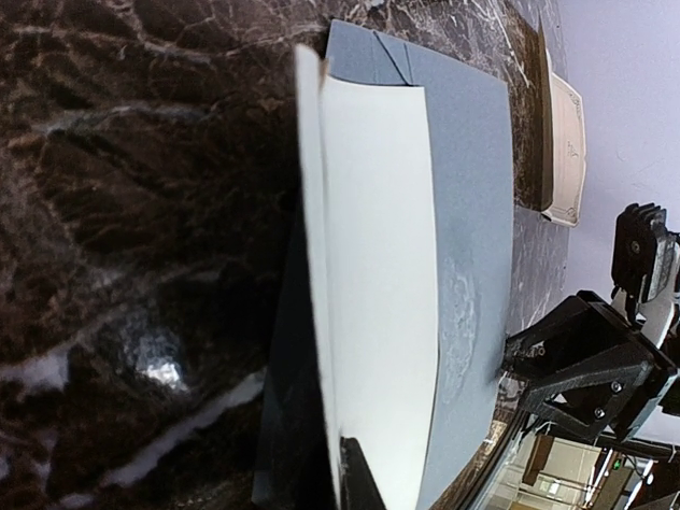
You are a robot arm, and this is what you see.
The spot at column 368, row 93 lies at roughly 89 mm from the camera.
The camera is separated from the spot at column 312, row 69 by 74 mm.
In this image, the depth of the spot at column 234, row 281 is roughly 66 mm.
The spot at column 579, row 38 is at a depth of 563 mm.
From the camera's viewpoint, the closer of the spot at column 440, row 183 and the spot at column 327, row 303 is the spot at column 327, row 303.
